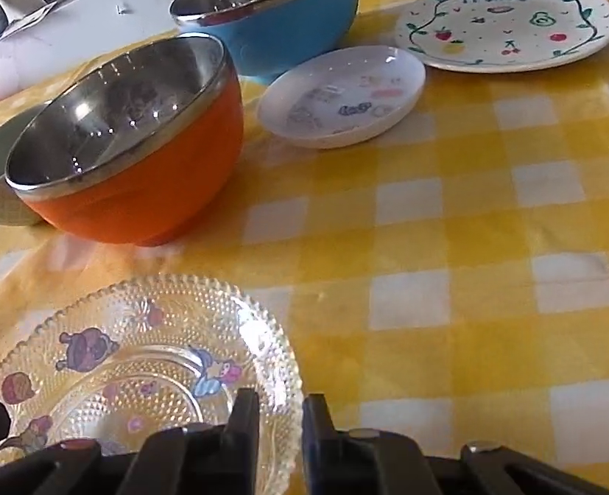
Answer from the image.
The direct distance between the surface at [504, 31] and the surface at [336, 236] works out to 0.179 metres.
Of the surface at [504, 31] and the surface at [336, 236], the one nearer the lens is the surface at [336, 236].
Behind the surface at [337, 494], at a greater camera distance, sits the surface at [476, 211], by 0.129 metres.
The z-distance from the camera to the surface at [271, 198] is 0.264 metres.
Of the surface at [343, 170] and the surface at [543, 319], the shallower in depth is the surface at [543, 319].
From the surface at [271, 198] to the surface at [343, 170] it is 0.037 metres.
